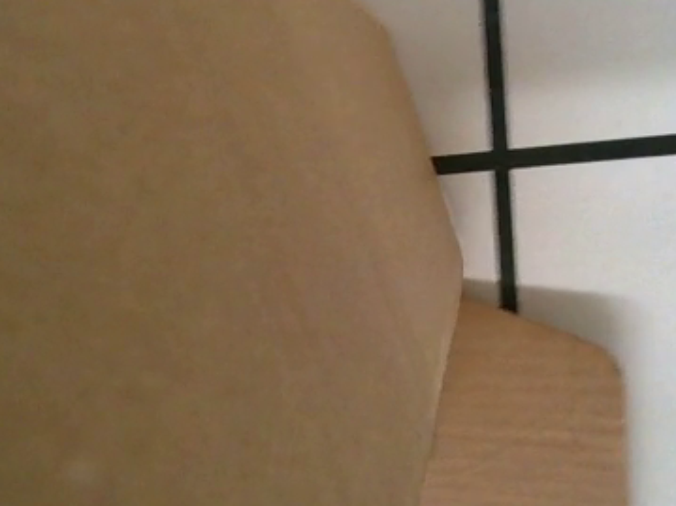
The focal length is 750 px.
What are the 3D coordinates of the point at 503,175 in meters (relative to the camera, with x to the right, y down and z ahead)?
(0.034, -0.016, 0.155)

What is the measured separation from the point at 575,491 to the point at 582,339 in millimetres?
36

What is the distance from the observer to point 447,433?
16.8cm

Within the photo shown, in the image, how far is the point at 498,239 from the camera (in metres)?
0.158

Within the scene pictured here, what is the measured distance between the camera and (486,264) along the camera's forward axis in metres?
0.159

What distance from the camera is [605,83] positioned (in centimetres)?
14.8

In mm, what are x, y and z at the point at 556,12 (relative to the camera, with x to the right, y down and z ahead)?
(42, -47, 147)

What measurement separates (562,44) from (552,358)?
0.212 feet

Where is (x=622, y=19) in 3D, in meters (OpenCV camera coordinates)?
(0.054, -0.044, 0.145)

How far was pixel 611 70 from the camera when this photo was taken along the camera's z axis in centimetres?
14.7

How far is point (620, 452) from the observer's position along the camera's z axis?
16.1 cm

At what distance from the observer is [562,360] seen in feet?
0.524

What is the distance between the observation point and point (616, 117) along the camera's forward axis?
14.8 cm

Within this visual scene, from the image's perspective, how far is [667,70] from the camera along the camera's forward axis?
0.475 ft

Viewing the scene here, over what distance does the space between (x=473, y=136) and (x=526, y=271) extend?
0.031 meters

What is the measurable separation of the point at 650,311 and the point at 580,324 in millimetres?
14
